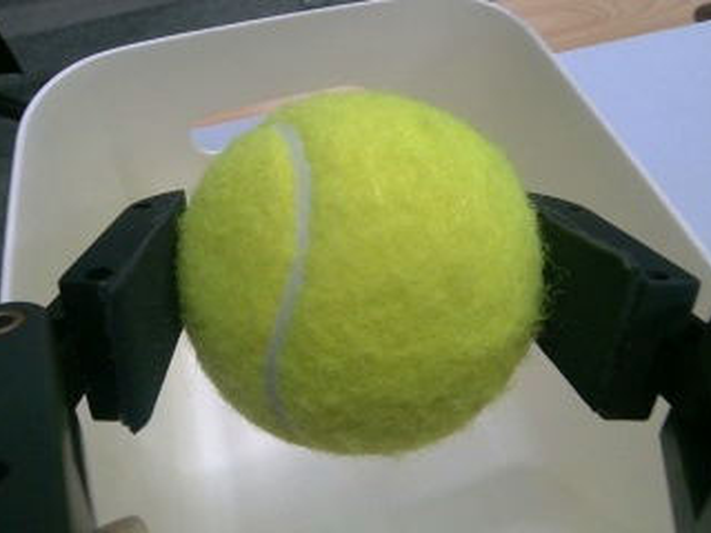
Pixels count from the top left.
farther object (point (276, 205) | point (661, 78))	Point (661, 78)
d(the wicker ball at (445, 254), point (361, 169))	Not in this picture
